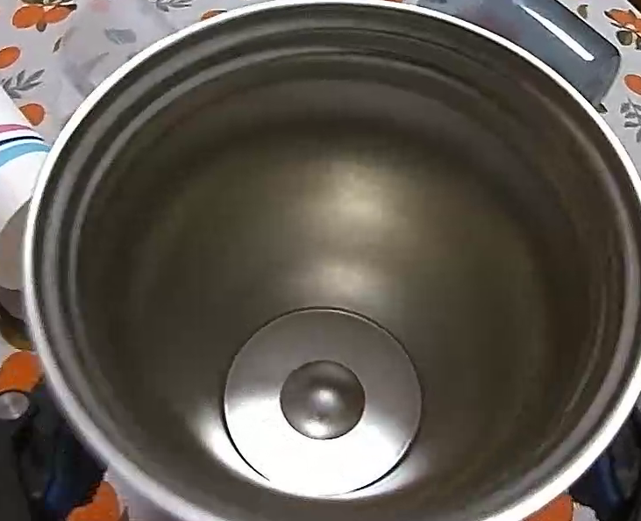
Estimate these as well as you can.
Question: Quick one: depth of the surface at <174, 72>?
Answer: It's roughly 9.2 centimeters from the lens.

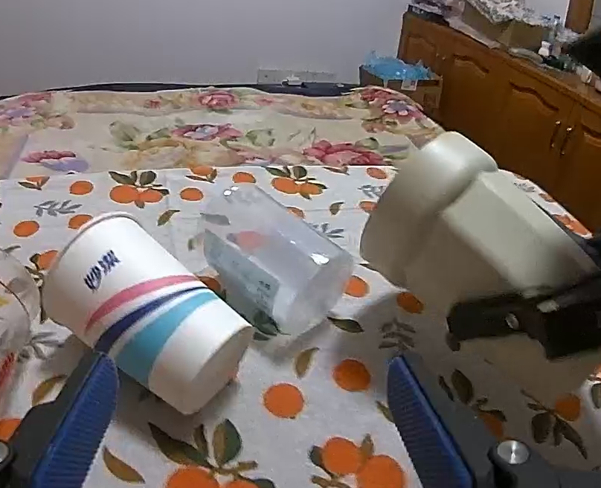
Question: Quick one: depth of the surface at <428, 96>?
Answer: It's roughly 193.2 centimeters from the lens.

